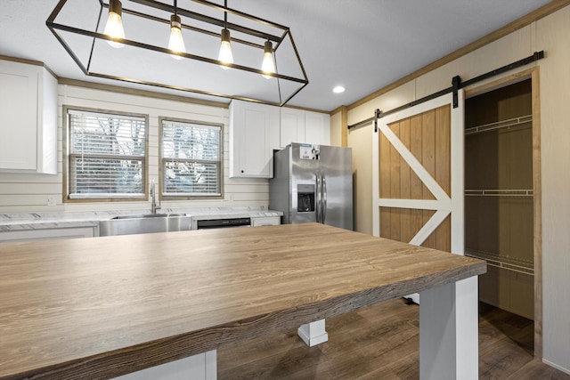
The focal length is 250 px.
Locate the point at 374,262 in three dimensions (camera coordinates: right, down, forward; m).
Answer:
(0.32, 0.26, 0.90)

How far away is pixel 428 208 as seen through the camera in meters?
2.67

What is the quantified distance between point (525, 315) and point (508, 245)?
0.66m

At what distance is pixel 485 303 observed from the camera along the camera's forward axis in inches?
107

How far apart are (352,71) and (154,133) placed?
2629 mm

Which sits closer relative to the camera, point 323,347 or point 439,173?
point 323,347

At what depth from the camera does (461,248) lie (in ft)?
7.63

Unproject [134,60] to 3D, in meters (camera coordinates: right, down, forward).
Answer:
(-1.54, -1.32, 2.56)

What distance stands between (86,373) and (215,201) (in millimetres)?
3369

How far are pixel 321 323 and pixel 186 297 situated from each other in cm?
171

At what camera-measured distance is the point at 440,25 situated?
204cm

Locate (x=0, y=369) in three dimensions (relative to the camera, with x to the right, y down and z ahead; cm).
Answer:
(-42, 26, 37)

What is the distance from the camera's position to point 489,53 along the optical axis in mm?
2168

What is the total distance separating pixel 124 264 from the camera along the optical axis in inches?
34.6

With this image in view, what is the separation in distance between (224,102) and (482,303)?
160 inches

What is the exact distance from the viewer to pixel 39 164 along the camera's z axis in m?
2.60

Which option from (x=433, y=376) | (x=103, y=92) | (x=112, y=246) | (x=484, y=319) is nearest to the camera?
(x=433, y=376)

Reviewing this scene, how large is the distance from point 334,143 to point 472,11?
94.7 inches

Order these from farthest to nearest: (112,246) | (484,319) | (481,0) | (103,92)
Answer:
(103,92) > (484,319) > (481,0) > (112,246)

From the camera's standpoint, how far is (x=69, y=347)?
0.42 metres

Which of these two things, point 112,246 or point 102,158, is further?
point 102,158

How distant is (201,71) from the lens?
2.81 meters
